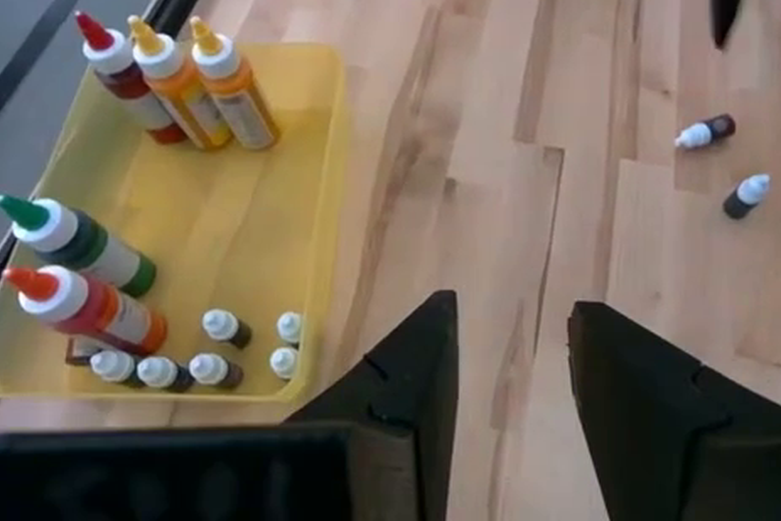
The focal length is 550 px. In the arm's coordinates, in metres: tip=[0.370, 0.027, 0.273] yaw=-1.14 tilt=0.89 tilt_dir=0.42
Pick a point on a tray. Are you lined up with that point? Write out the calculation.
Tray: pixel (306, 167)
Spot straight below the gripper: (484, 476)
Error right in the picture ≈ -0.138 m
Error up in the picture ≈ 0.222 m
Picture right, in the arm's axes = (cos(yaw), sin(yaw)) = (cos(-1.14), sin(-1.14)) = (0.418, -0.909)
Picture up, in the arm's axes = (-sin(yaw), cos(yaw)) = (0.909, 0.418)
Move = error right × picture right + error up × picture up = -0.138 × (0.418, -0.909) + 0.222 × (0.909, 0.418) = (0.144, 0.218) m
New position = tip + move = (0.370, 0.027) + (0.144, 0.218) = (0.514, 0.245) m
Length of the move = √(0.144² + 0.218²) = 0.261 m
Lined up (within 0.02 m)? 0.261 ≥ 0.02, so no
